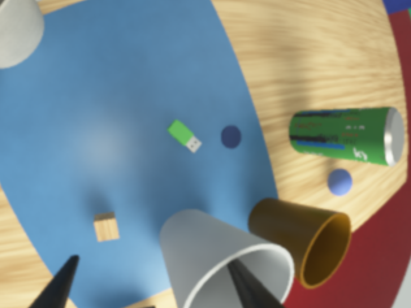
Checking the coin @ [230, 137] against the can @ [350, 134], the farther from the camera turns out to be the coin.
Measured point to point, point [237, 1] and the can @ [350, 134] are 7.4 inches apart.
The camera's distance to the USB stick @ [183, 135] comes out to 8.5 inches.
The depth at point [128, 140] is 8.0 inches.
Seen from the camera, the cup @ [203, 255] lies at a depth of 5.4 inches.
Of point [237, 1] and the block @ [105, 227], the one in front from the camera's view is the block @ [105, 227].
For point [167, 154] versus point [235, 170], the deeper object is point [235, 170].
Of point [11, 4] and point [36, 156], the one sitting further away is point [36, 156].
